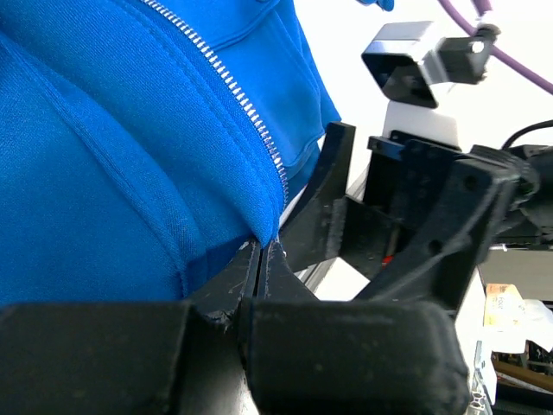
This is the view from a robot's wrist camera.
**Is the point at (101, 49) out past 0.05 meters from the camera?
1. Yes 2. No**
1

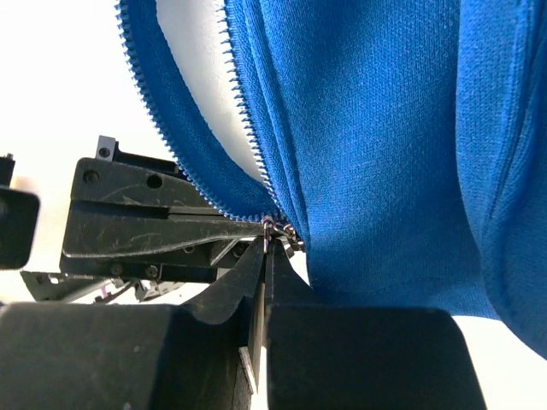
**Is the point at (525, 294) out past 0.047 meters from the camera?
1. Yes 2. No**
1

